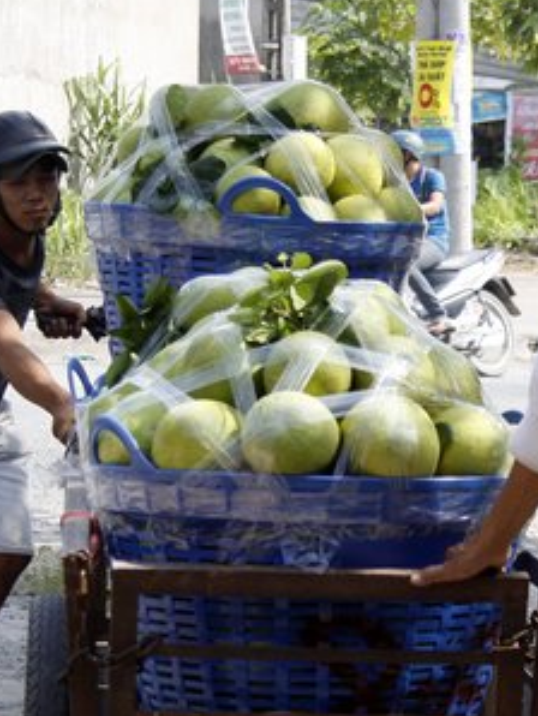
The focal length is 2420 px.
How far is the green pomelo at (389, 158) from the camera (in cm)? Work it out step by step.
Opposite edges: (379, 129), (395, 185)
Real span ≈ 14.5 cm
Apparent span = √((395 − 379)² + (185 − 129)²) = 58 px
Distance from the camera = focal length × real span / apparent span = 2420 × 14.5 / 58 = 605.0 cm
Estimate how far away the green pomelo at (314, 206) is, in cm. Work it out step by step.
Opposite edges: (298, 204), (335, 213)
Real span ≈ 8.9 cm
Apparent span = √((335 − 298)² + (213 − 204)²) = 38 px
Distance from the camera = focal length × real span / apparent span = 2420 × 8.9 / 38 = 566.8 cm
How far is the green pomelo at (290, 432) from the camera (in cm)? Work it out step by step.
Opposite edges: (239, 432), (340, 432)
Real span ≈ 18.9 cm
Apparent span = 340 − 239 = 101 px
Distance from the camera = focal length × real span / apparent span = 2420 × 18.9 / 101 = 452.9 cm
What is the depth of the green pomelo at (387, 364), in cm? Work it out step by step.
Opposite edges: (354, 367), (418, 367)
Real span ≈ 12.7 cm
Apparent span = 418 − 354 = 64 px
Distance from the camera = focal length × real span / apparent span = 2420 × 12.7 / 64 = 480.2 cm
